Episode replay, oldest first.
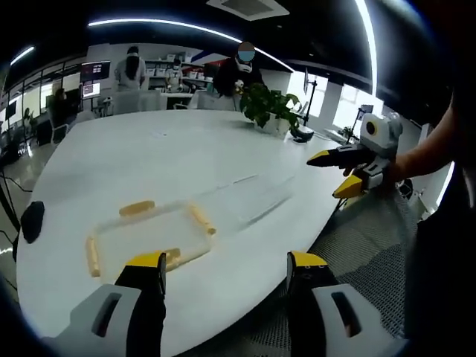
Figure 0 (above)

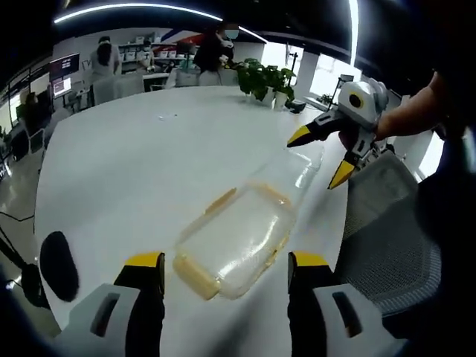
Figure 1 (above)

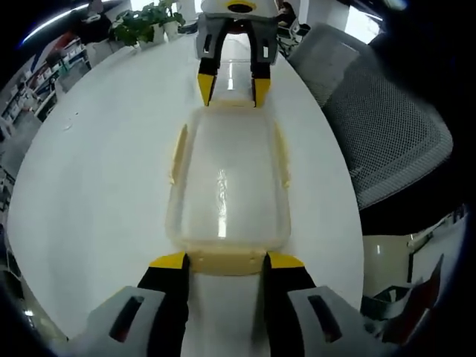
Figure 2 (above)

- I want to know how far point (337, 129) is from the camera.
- 0.22 m
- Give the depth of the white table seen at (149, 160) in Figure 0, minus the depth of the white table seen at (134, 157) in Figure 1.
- 0.09 m
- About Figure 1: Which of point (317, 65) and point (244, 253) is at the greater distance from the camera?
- point (317, 65)
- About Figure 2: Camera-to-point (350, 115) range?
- 0.20 m
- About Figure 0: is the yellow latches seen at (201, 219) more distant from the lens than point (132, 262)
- yes
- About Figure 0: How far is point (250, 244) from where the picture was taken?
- 0.23 m
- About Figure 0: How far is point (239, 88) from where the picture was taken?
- 1.39 m
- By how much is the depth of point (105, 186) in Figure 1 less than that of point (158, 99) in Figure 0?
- 1.00 m
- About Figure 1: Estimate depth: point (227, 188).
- 0.27 m
